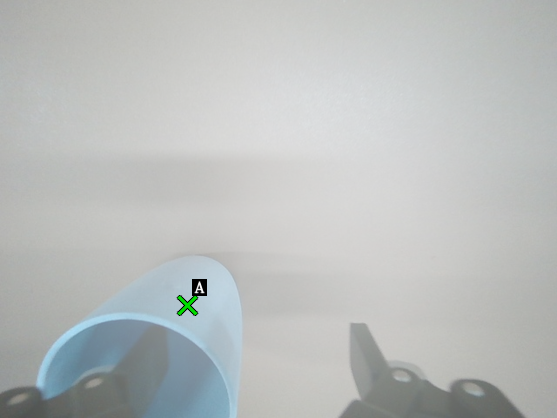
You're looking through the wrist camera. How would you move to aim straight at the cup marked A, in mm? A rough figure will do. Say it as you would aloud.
left: thirty millimetres / up: twenty-one millimetres
